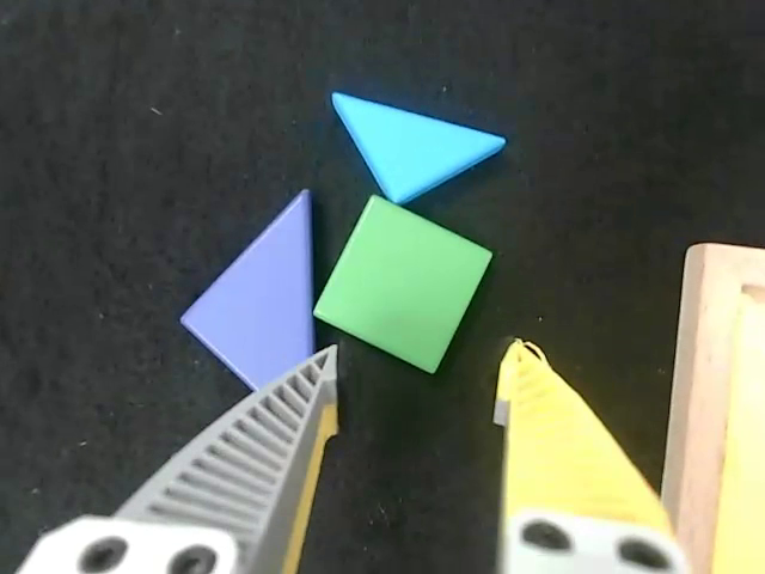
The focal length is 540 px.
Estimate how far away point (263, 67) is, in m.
0.15
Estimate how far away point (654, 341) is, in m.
0.14
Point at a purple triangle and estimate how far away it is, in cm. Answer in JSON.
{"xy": [259, 300], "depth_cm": 13.7}
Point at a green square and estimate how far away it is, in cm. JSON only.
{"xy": [403, 282], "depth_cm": 13.7}
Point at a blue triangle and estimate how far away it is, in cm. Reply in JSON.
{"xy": [411, 146], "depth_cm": 14.0}
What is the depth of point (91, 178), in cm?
14.9
